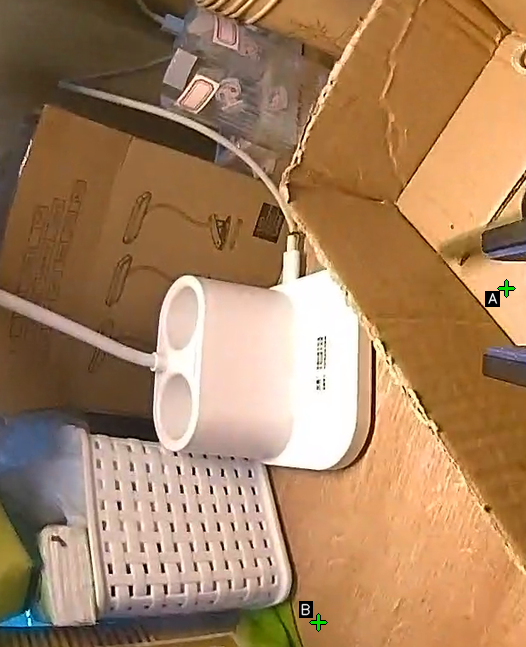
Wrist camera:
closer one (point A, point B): Point A
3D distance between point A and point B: 8 in
